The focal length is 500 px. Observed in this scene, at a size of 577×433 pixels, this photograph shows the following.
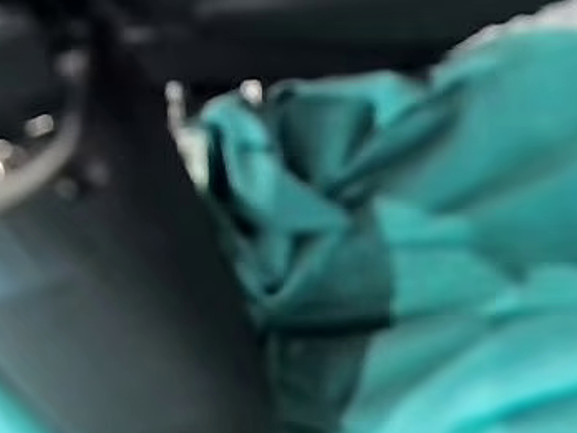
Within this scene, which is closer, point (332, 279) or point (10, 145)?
point (10, 145)

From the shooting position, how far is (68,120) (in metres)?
0.06

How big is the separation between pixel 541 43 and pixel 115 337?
0.12m

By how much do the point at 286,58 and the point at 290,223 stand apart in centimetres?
4.2

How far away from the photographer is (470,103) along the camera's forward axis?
121 millimetres

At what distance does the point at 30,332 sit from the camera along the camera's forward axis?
0.07 m

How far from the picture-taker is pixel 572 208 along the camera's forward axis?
120mm

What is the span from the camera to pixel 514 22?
0.268ft

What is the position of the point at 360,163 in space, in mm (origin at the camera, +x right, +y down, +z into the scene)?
(17, -13, 119)

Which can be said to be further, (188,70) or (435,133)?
(435,133)

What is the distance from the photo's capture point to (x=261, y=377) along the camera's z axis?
97 mm

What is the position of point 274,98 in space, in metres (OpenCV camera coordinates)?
(-0.004, -0.030, 0.125)

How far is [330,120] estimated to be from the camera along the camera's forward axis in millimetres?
122

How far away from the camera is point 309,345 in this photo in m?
0.12

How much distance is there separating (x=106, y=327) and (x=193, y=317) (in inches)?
0.52

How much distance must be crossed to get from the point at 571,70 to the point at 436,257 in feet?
0.18

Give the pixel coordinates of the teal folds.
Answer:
(533,282)
